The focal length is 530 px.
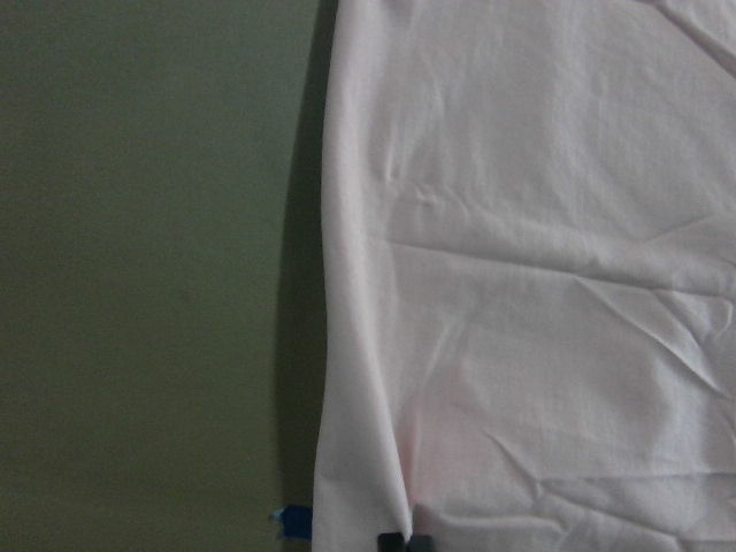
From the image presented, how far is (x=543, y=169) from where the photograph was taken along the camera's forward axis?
201 millimetres

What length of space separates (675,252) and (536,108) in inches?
3.15

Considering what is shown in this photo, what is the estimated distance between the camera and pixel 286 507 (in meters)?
0.174

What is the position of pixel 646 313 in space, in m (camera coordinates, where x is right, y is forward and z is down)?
(0.108, 0.207, 0.013)

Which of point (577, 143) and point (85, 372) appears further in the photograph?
point (577, 143)

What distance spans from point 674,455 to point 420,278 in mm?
122

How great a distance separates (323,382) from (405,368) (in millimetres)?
28

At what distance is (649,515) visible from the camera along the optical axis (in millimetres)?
201

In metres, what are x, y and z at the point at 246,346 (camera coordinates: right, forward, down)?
(-0.040, 0.175, 0.022)

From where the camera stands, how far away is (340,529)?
0.534 ft

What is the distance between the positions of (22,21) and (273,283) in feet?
0.369

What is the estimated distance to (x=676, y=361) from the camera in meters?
0.209

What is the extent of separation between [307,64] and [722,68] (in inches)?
6.88

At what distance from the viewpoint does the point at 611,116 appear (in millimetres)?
209

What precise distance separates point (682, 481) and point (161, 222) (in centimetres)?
21.3

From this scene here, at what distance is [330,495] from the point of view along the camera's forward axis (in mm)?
164

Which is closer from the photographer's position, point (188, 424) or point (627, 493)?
point (188, 424)

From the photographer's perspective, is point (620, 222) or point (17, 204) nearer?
point (17, 204)

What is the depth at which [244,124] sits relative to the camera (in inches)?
7.04

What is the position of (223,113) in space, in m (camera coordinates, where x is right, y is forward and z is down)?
(-0.048, 0.178, -0.055)

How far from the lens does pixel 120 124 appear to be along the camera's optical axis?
0.558 feet
